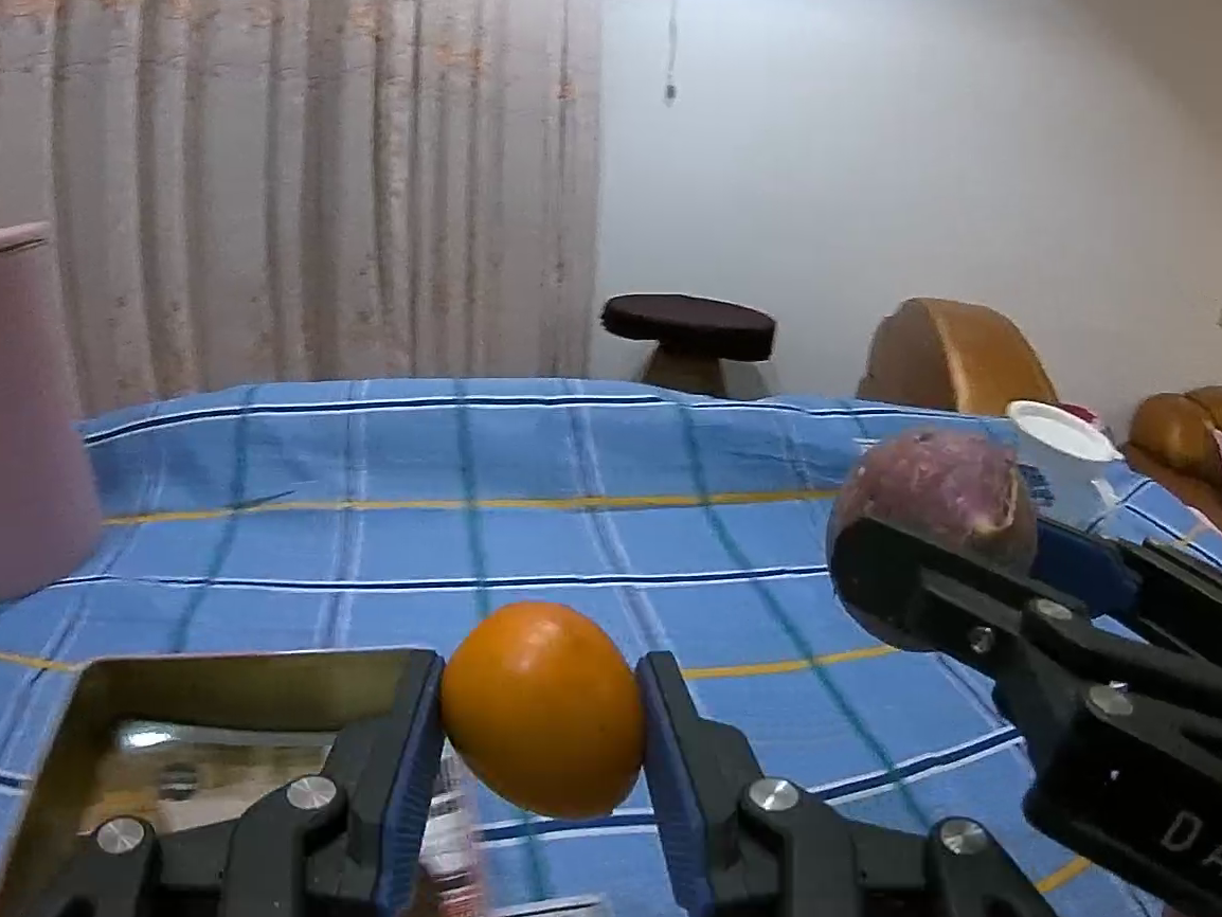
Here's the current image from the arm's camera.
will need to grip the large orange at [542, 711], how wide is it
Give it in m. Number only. 0.032
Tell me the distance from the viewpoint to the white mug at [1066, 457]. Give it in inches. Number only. 13.7
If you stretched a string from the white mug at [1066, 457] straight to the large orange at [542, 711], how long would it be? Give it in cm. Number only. 45.6
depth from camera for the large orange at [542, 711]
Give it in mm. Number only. 102
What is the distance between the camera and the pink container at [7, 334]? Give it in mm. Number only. 266
